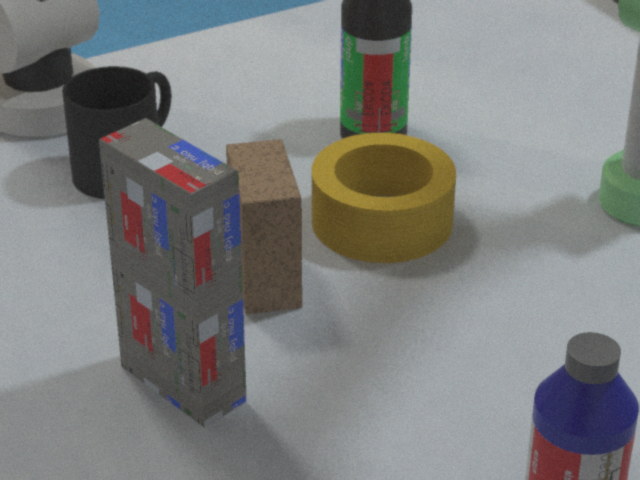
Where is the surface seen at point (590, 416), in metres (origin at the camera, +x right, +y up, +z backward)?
(0.151, -0.098, -0.817)

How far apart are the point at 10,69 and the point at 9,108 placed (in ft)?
0.122

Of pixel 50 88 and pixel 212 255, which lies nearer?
pixel 212 255

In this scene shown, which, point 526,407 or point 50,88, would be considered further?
point 50,88

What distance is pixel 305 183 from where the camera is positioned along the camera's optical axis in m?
1.197

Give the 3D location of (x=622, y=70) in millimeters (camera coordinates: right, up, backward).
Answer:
(279, 157, -1356)

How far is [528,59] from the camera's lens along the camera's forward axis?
1.373 m

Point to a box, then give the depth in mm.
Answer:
(268, 226), 1014 mm

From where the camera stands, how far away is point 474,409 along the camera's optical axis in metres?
0.971

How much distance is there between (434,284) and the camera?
1085mm

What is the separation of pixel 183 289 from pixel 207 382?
71 mm

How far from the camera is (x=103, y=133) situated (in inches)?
44.93

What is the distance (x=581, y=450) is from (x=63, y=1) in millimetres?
618

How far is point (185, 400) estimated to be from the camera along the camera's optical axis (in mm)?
959

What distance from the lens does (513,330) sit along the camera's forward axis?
104.0 cm

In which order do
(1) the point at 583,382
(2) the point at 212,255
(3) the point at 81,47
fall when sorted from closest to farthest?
1. (1) the point at 583,382
2. (2) the point at 212,255
3. (3) the point at 81,47

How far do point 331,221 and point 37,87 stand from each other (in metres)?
0.309

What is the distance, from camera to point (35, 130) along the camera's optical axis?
124.5cm
